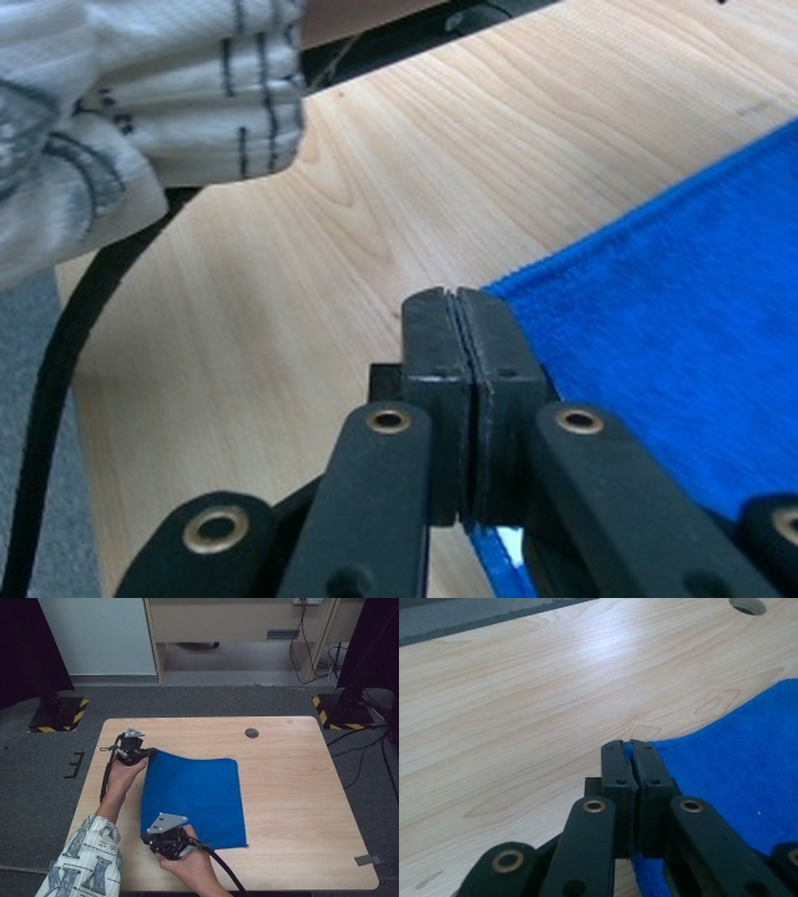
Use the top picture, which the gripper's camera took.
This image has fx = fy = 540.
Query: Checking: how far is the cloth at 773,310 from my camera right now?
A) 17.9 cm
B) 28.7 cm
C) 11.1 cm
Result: A) 17.9 cm
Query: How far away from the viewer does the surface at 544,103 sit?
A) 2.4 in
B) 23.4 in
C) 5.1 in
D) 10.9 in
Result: D) 10.9 in
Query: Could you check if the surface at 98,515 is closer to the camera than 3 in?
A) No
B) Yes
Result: A) No
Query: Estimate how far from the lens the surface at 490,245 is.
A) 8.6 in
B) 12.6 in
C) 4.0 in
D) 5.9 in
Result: A) 8.6 in
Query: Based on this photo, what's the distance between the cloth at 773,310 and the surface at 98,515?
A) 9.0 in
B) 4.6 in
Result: A) 9.0 in
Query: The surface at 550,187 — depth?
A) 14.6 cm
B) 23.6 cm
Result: B) 23.6 cm
